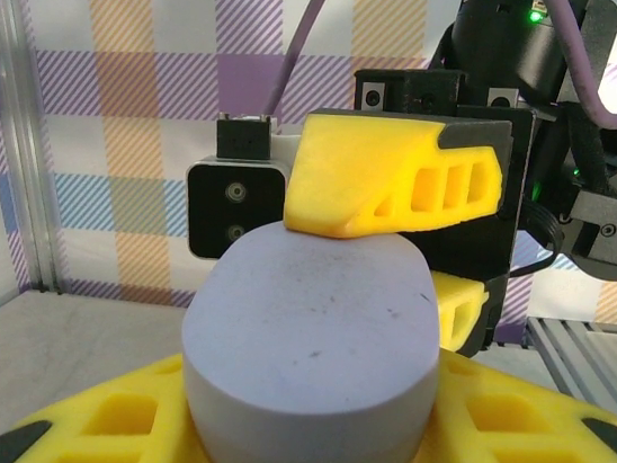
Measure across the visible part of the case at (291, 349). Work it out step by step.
Actual span ≈ 3.4 cm
Edges: (184, 349), (439, 349)
Apparent span = 439 − 184 = 255 px
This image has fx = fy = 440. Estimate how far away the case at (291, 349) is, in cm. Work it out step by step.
Distance = focal length × actual span / apparent span = 440 × 3.4 / 255 = 5.9 cm
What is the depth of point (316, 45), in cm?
55.9
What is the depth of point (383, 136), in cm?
9.7
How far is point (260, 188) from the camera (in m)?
0.175
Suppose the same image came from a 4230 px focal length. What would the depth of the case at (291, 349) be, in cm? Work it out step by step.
Distance = focal length × actual span / apparent span = 4230 × 3.4 / 255 = 56.4 cm
